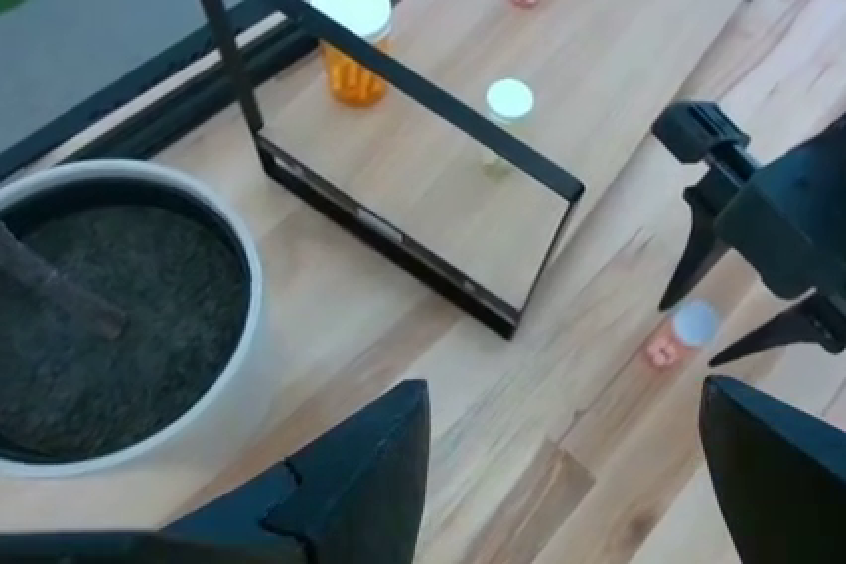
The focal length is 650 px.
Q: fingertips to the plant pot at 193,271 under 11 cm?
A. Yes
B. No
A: B.
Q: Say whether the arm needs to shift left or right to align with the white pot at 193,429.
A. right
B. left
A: B.
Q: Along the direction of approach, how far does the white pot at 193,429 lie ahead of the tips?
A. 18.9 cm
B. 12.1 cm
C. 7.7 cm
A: B.
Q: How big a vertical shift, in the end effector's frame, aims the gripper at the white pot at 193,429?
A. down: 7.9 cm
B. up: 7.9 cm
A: A.
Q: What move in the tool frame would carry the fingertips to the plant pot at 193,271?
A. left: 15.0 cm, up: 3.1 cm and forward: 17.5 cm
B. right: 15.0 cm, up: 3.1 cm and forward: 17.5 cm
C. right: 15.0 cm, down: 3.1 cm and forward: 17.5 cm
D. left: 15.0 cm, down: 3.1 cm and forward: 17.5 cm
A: D.
